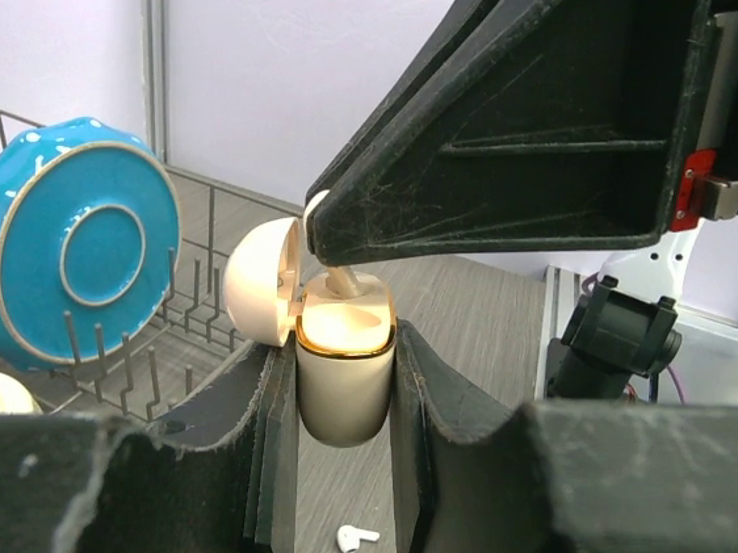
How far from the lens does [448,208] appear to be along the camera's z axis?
12.0cm

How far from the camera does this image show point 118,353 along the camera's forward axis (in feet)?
1.523

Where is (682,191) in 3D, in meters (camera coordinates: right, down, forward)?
(0.073, -0.020, 0.120)

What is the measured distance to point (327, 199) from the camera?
119 millimetres

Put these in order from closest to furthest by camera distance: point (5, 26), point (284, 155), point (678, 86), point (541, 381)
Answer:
point (678, 86) < point (541, 381) < point (5, 26) < point (284, 155)

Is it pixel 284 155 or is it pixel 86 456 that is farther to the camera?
pixel 284 155

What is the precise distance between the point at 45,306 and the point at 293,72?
58.2 cm

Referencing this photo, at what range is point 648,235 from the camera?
12.0cm

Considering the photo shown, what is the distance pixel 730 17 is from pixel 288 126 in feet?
2.616

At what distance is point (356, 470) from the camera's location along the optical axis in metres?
0.425

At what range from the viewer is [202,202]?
0.796 m

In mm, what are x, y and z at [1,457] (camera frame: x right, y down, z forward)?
(-23, 11, 32)

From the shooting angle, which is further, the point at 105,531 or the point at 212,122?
the point at 212,122

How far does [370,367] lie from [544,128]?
6.5cm

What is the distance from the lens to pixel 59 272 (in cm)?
35.1

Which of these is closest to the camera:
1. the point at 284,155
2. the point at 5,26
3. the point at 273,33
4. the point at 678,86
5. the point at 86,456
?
the point at 86,456

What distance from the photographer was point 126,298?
0.417m

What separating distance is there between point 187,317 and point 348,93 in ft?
1.451

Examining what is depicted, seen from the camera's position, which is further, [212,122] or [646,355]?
[212,122]

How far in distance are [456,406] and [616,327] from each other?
416mm

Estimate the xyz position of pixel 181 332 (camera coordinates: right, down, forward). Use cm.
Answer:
(-19.4, 5.8, 53.0)

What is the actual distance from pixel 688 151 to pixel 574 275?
72.1 cm

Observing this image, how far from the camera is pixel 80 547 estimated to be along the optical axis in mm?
32
